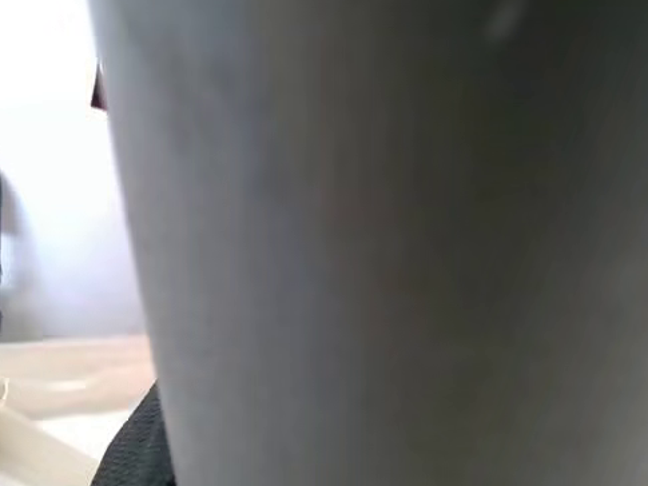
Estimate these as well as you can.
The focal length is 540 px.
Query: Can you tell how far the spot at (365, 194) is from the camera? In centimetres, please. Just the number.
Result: 4.4
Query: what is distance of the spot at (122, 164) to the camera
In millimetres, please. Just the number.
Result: 53
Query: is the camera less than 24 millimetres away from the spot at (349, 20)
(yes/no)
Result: no
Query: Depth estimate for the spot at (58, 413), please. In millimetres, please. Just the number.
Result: 375
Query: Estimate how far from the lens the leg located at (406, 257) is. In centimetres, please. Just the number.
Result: 4.5
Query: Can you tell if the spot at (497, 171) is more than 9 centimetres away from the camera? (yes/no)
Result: no
